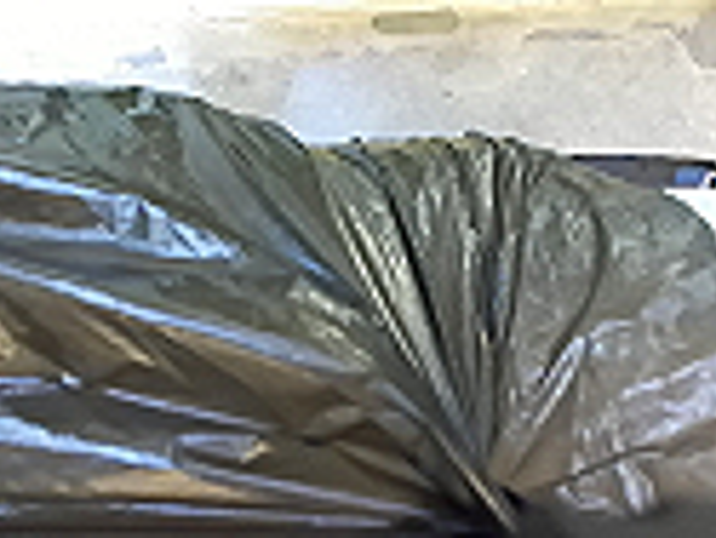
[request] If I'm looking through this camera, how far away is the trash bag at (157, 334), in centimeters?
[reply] That's 12.6 cm.
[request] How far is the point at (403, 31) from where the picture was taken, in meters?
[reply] Somewhere near 0.914 m.
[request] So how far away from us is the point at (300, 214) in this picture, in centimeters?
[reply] 14.2 cm from the camera.
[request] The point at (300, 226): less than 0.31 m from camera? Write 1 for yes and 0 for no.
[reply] 1
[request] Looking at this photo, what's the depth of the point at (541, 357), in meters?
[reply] Around 0.123 m.
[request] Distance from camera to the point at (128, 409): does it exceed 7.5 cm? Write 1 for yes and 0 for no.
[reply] 1
